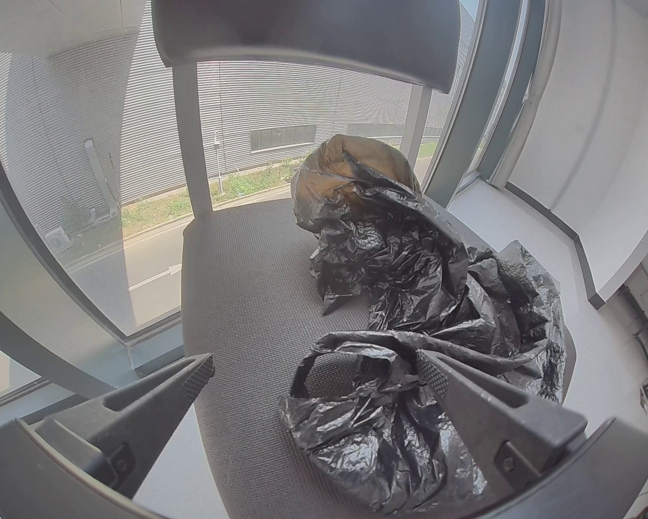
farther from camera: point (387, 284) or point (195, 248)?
point (195, 248)

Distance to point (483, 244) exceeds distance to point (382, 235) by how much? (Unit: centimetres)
approx. 12.2 cm

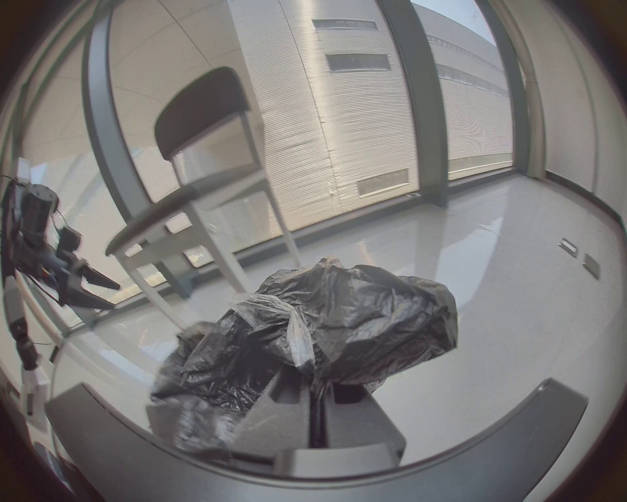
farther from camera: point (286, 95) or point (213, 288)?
point (213, 288)

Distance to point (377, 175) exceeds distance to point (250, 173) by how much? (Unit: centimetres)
approx. 42.6 cm

